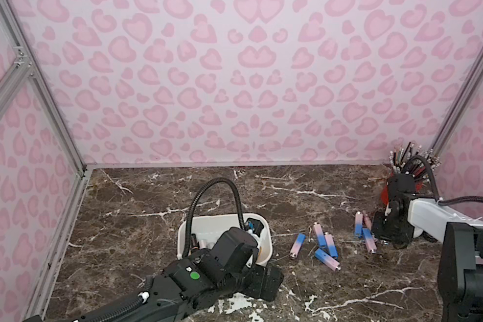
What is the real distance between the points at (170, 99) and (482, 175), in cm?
92.2
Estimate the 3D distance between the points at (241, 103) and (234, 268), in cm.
62.7
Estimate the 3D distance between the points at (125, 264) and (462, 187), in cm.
102.7
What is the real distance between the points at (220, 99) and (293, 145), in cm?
30.0
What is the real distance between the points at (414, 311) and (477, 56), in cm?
69.6
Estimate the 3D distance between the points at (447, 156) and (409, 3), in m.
0.530
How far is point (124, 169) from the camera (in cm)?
123.6
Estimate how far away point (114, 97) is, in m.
1.074
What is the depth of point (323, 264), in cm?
99.7
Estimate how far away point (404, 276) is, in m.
0.976
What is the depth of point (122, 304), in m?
0.505
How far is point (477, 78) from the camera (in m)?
0.998
